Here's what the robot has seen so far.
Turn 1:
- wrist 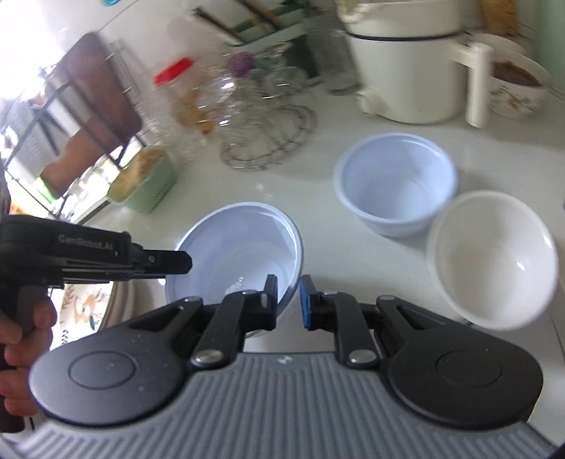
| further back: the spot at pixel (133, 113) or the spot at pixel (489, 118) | spot at pixel (133, 113) |
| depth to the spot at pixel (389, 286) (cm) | 22 |
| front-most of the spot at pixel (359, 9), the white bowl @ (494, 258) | white bowl @ (494, 258) |
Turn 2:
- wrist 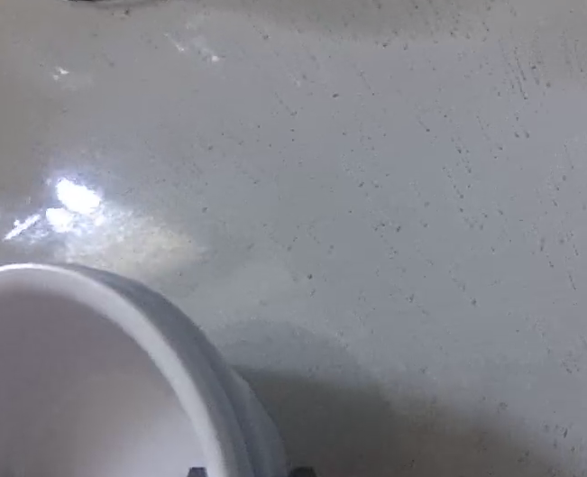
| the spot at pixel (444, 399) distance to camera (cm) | 18 |
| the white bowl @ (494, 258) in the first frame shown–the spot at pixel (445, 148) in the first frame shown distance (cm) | 16 |
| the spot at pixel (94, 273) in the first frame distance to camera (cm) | 13 |
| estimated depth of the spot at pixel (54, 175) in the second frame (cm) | 26 |
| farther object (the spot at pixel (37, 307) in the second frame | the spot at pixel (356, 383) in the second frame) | spot at pixel (356, 383) in the second frame |
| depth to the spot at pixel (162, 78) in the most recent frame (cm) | 25 |
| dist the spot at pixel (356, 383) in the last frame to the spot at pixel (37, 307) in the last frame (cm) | 9 |
